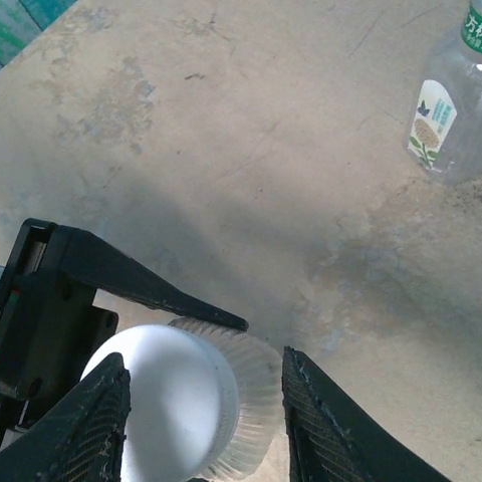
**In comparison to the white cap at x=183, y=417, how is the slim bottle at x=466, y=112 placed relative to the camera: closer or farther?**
farther

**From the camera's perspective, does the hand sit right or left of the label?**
left

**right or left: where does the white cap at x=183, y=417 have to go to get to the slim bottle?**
right

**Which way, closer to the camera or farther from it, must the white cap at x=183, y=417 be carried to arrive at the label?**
farther

